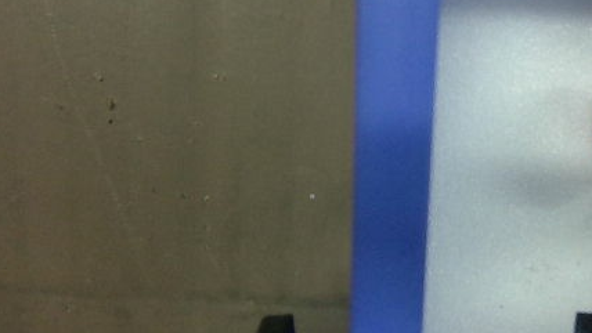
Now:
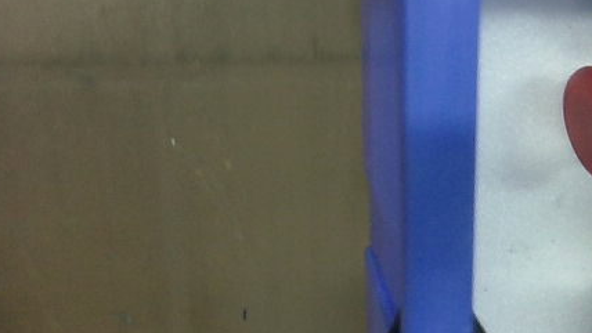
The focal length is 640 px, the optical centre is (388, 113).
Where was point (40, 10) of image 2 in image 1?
[75, 225]
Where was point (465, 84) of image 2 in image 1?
moved
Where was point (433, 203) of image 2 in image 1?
moved
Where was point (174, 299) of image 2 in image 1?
out of view
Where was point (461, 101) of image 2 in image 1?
moved
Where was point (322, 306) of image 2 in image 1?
out of view
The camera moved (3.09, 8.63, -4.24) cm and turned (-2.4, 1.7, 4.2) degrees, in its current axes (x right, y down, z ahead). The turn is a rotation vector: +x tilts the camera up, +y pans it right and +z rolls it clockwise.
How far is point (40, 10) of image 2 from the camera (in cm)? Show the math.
Match in image 1: (75, 225)
Lens distortion: small
Without the rotation = (75, 225) rotated by (2.4, -1.7, -4.2) degrees = (62, 222)
Shift in y = 222 - 10 = 212 px
Pixels from centre = 222 - 113 = 109 px
Depth = (focal length * move down - pixels from centre * move ahead) / shift = (640 * 8.63 - 109 * (-4.24)) / 212 = (5523.2 - (-462.16)) / 212 = 5985.36 / 212 = 28.2 cm
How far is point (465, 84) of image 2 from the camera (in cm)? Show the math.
Match in image 1: it moved, so can't triangulate
Depth ~ 9.1 cm
